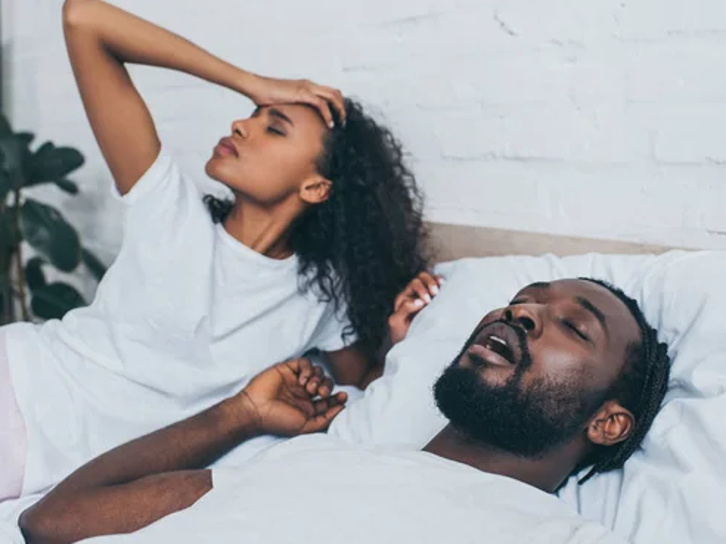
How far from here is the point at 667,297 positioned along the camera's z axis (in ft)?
3.73

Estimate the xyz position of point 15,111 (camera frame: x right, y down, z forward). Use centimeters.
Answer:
(-113, -52, 277)

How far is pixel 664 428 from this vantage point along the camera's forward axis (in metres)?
1.02

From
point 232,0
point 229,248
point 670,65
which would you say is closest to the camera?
point 670,65

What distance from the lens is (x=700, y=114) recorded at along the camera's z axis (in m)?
1.24

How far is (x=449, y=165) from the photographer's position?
1.59m

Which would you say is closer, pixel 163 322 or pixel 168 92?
pixel 163 322

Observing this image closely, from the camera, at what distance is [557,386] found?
1045 millimetres

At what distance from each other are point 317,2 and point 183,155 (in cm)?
57

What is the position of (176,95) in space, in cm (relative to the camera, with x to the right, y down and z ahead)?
(-47, -45, 214)

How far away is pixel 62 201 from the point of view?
8.73ft

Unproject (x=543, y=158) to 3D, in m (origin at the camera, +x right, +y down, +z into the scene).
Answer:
(0.30, -0.19, 1.43)

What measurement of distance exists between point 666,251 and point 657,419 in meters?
0.33

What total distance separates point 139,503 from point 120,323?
1.45 feet

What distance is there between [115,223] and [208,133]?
1.73 ft

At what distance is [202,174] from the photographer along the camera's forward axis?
81.6 inches

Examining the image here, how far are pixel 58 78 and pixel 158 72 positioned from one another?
0.52 metres

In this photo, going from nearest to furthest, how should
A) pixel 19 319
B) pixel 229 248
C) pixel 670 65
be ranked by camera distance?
pixel 670 65 → pixel 229 248 → pixel 19 319

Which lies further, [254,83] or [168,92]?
[168,92]

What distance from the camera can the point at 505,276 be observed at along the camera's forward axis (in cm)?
133

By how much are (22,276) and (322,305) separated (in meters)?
1.23

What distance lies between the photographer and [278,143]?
57.8 inches

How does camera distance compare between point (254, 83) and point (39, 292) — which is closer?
point (254, 83)
